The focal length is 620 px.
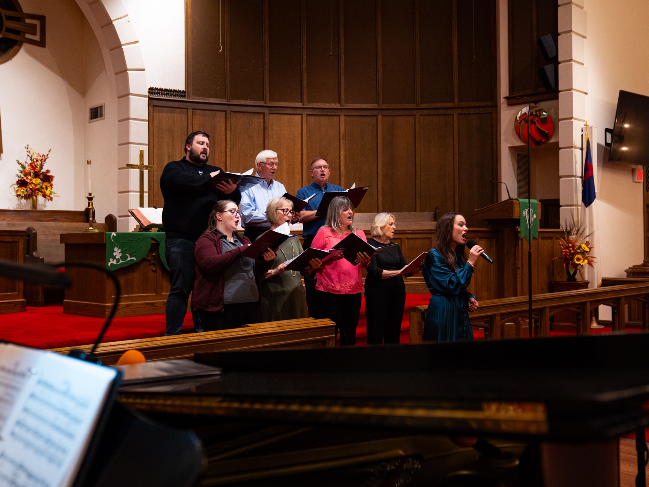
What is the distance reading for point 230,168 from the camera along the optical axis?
8242 mm

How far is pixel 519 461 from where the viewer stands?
3.66ft

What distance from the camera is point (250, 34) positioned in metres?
8.31

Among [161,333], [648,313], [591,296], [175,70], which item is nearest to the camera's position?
[161,333]

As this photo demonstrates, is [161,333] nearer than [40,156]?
Yes

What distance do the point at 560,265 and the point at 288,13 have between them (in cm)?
487

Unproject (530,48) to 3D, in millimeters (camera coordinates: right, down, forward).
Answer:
(2694, -2544, 8121)

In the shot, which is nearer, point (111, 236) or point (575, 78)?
point (111, 236)

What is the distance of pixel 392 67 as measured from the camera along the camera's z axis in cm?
884

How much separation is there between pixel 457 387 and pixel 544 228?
25.2ft

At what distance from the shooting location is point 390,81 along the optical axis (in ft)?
29.1

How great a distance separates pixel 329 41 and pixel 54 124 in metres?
3.97

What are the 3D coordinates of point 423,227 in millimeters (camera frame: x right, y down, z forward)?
(1255, -202, 7931)

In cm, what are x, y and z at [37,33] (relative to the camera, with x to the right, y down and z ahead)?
(-391, -285, 844)

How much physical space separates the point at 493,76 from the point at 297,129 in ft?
9.19

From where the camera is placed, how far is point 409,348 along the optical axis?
123cm

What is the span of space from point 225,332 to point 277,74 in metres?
6.28

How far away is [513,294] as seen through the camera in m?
6.22

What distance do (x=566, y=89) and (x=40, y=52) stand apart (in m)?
6.94

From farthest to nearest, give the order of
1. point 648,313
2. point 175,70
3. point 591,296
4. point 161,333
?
point 175,70
point 648,313
point 591,296
point 161,333

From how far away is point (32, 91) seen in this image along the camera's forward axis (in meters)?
8.45

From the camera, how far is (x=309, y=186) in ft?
16.0

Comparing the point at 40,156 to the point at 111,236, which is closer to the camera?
the point at 111,236
